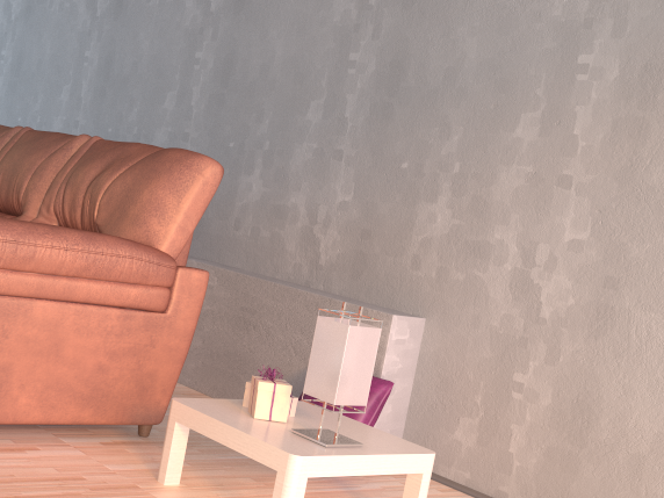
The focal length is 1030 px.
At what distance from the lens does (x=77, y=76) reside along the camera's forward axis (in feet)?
18.7

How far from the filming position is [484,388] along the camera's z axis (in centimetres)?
352

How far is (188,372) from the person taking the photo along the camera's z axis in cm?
438

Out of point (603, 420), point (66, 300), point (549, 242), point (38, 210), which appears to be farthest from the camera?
point (38, 210)

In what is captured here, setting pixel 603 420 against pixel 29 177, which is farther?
pixel 29 177

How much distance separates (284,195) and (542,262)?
1.30 meters

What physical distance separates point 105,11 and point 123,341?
294 centimetres

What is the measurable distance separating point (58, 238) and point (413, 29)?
170 cm

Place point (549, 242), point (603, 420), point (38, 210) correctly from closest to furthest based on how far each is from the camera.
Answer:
point (603, 420) → point (549, 242) → point (38, 210)

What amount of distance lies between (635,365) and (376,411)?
0.86 metres

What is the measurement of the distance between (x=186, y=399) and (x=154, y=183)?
2.50 feet

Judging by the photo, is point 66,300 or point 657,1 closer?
point 66,300

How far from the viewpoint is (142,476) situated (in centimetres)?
290

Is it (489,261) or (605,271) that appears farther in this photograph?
(489,261)

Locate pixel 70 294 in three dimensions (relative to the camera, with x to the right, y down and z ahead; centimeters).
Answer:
(-77, 13, 297)

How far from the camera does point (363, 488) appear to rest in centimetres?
329

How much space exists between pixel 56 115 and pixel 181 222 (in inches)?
113

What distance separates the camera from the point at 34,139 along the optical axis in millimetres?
4002

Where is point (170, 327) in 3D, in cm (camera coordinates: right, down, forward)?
(-52, 25, 326)

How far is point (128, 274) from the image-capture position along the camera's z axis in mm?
3083

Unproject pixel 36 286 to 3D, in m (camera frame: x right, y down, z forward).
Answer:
(-0.84, 0.11, 2.89)

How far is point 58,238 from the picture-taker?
2900 mm

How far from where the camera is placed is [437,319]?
3692 millimetres
